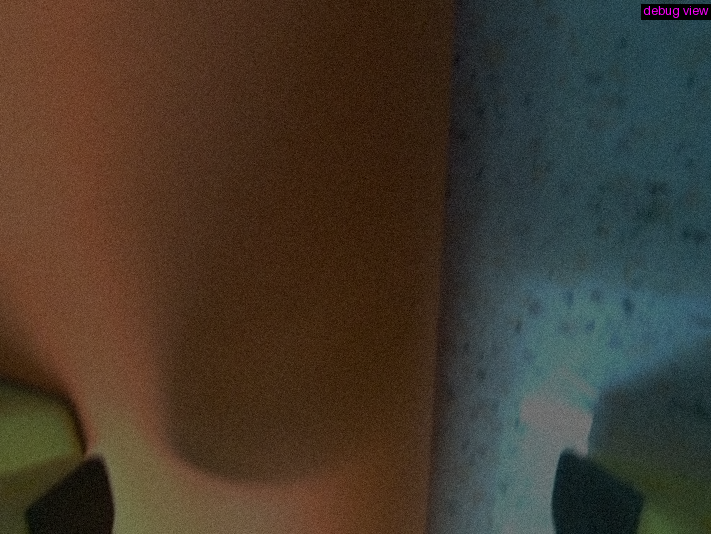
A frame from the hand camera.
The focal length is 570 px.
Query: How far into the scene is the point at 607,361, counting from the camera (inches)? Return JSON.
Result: {"result_in": 3.7}
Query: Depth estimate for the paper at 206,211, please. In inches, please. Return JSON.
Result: {"result_in": 3.4}
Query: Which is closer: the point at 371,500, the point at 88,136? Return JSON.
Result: {"result": "point at 88,136"}
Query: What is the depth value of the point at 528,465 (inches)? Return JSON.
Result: {"result_in": 4.2}
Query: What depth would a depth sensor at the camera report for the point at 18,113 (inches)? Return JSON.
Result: {"result_in": 3.3}
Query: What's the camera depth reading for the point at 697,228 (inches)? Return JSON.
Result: {"result_in": 3.2}
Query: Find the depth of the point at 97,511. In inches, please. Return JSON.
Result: {"result_in": 3.5}
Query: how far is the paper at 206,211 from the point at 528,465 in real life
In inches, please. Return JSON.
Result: {"result_in": 3.0}
